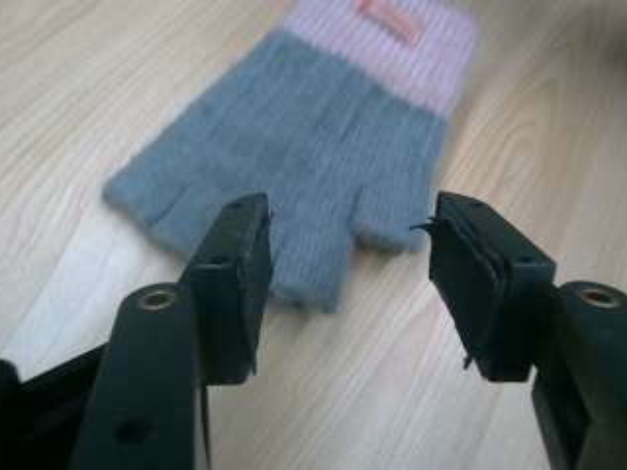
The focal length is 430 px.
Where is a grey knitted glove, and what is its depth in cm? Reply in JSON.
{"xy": [312, 130], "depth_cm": 17.9}
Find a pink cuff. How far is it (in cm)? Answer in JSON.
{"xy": [416, 63], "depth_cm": 18.1}
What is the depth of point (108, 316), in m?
0.152
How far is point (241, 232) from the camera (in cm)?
9.1
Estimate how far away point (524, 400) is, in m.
0.166
